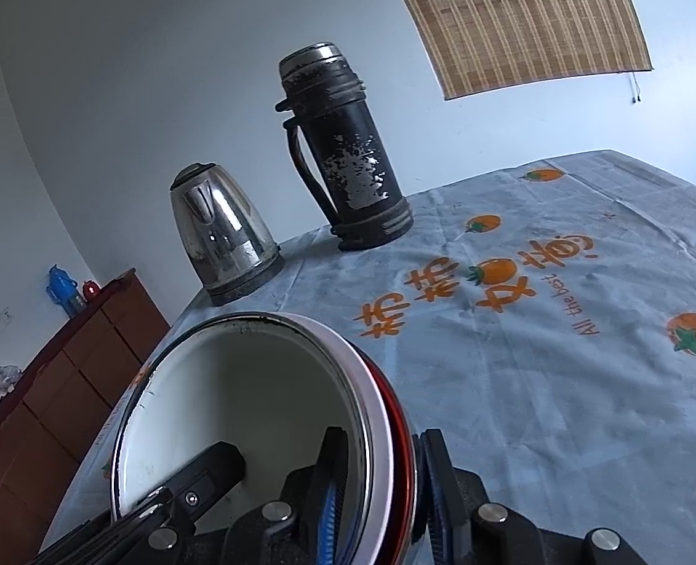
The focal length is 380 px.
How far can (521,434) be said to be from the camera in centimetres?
21.1

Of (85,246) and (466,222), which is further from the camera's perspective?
(85,246)

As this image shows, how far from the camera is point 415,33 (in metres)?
1.491

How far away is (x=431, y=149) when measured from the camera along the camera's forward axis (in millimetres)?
1753

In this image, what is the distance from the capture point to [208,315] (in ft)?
2.124

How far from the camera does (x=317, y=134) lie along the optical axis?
0.537m

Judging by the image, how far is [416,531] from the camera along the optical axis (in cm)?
8.0

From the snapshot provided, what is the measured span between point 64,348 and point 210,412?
7.018 ft

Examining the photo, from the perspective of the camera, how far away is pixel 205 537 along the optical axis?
0.067m

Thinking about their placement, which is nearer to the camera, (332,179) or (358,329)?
(358,329)

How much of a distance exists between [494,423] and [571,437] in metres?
0.055

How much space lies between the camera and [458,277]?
0.414 meters

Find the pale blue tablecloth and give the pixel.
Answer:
(590, 410)

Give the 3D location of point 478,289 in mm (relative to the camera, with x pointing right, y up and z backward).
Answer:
(134, -5, -376)

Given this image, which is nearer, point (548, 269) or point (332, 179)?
point (548, 269)

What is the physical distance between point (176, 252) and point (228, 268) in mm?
1816

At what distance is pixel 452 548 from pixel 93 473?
0.507 meters

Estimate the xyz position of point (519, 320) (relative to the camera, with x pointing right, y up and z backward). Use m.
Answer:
(0.151, -0.030, -0.309)
